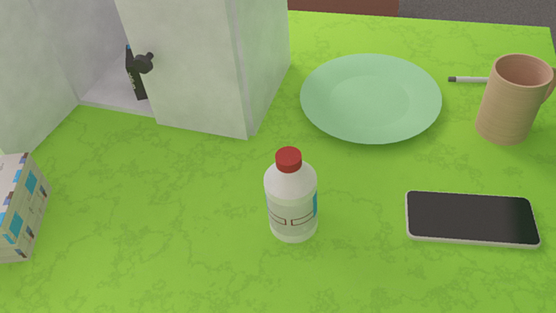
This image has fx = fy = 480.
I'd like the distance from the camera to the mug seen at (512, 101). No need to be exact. It's roughly 25 inches from the lens.
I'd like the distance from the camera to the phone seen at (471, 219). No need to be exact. It's roughly 24 inches from the lens.
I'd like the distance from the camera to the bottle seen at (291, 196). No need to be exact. It's roughly 21 inches from the lens.
